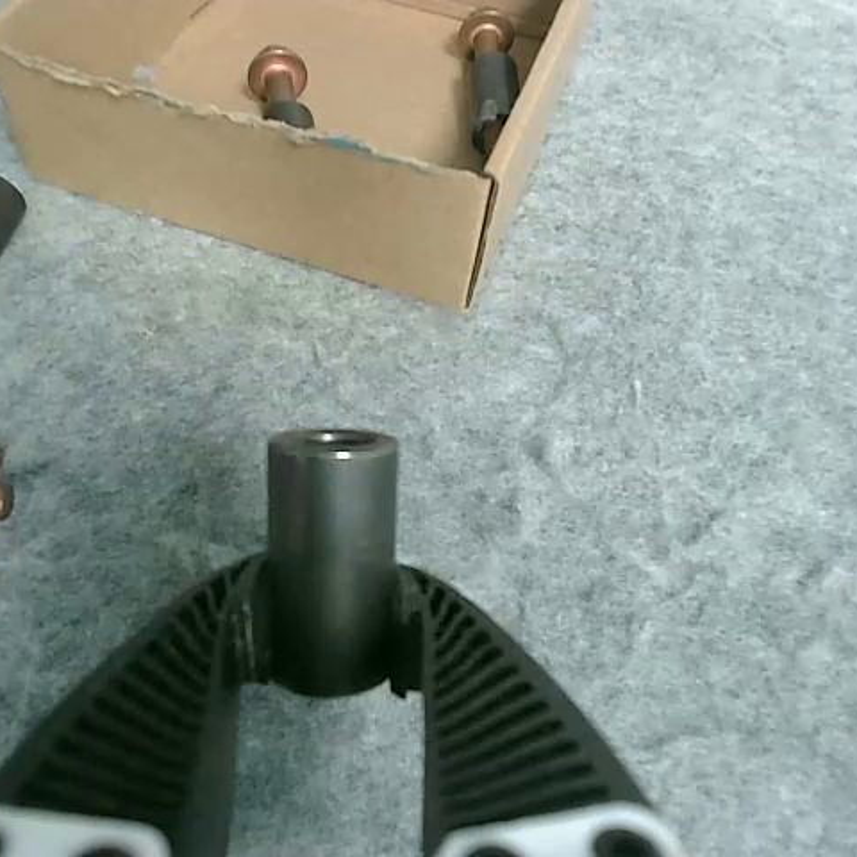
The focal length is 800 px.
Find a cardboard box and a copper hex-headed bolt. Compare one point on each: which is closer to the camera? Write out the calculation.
Cardboard box: at (133, 111), depth ~ 22.0 cm
Copper hex-headed bolt: at (275, 75), depth ~ 27.5 cm
Comparison: 22.0 < 27.5
Closer to the camera: cardboard box
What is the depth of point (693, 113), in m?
0.299
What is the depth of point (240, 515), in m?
0.198
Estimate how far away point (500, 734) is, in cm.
8.9
